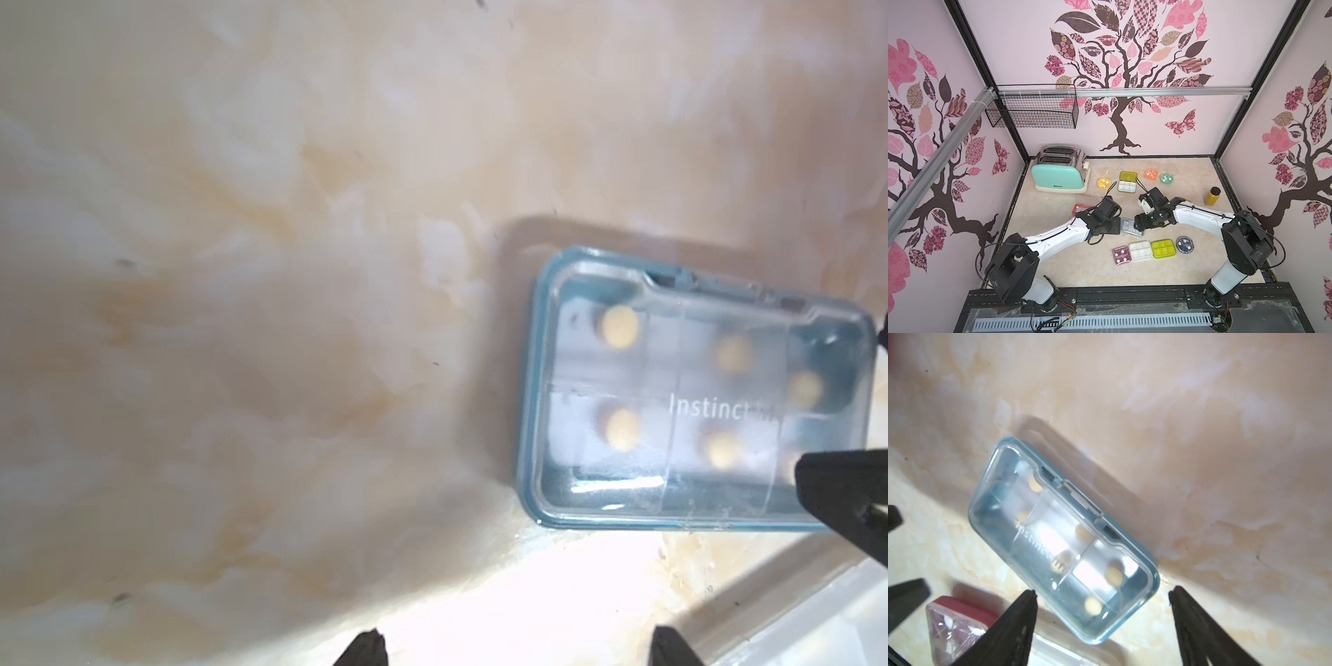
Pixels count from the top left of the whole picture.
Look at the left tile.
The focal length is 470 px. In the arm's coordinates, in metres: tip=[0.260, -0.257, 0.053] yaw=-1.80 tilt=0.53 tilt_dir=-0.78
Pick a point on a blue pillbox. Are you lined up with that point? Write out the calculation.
Blue pillbox: at (695, 397)
Where the gripper would land: (464, 583)
Offset right in the picture ≈ 0.070 m
Offset up in the picture ≈ 0.049 m
Picture right, in the arm's axes = (cos(yaw), sin(yaw)) = (cos(-1.80), sin(-1.80)) = (-0.227, -0.974)
Picture up, in the arm's axes = (-sin(yaw), cos(yaw)) = (0.974, -0.227)
Move = offset right × picture right + offset up × picture up = 0.070 × (-0.227, -0.974) + 0.049 × (0.974, -0.227) = (0.032, -0.079) m
Goal = tip + move = (0.260, -0.257) + (0.032, -0.079) = (0.292, -0.336) m
Length of the move = √(0.032² + (-0.079)²) = 0.085 m
Lined up (within 0.02 m)? 0.085 ≥ 0.02, so no
